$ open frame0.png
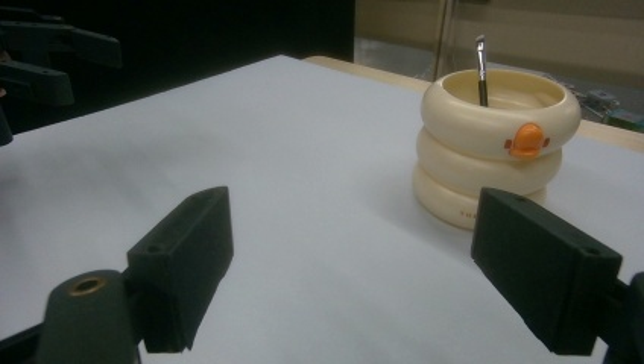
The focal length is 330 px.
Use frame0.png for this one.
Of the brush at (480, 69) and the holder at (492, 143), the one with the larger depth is the brush.
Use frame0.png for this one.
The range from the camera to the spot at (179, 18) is 0.93 m.
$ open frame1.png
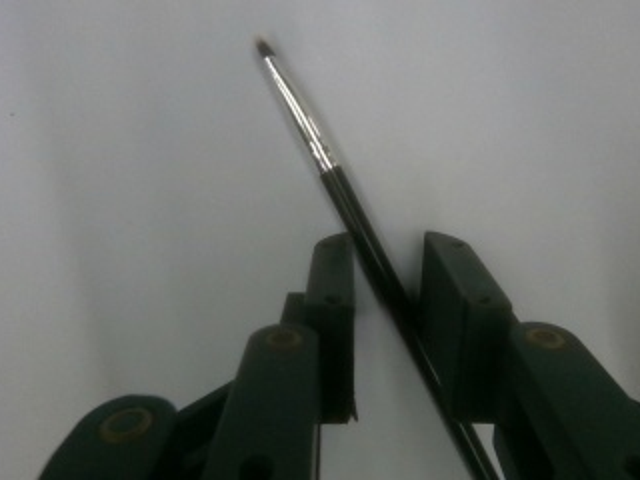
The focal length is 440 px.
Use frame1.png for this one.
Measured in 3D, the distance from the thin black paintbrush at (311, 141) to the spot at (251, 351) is 0.06 m.
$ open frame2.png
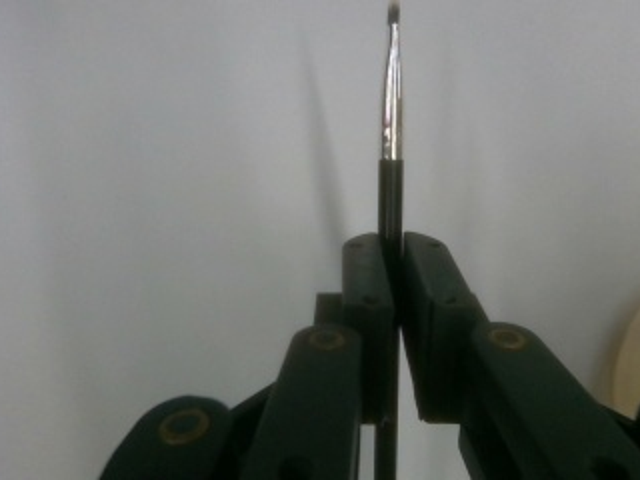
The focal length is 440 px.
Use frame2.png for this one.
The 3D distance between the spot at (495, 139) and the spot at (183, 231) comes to 0.12 m.
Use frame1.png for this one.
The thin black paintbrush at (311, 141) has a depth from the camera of 0.11 m.
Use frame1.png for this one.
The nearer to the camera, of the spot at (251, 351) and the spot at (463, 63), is the spot at (251, 351).
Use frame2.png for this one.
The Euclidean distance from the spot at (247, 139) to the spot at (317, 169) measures 0.03 m.
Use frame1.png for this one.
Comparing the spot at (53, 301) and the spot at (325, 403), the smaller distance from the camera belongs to the spot at (325, 403).
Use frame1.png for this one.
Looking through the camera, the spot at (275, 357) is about 0.06 m away.
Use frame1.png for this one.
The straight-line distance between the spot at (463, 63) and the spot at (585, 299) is 0.07 m.
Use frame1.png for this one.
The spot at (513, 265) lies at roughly 0.11 m from the camera.
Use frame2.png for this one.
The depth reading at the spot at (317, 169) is 0.16 m.
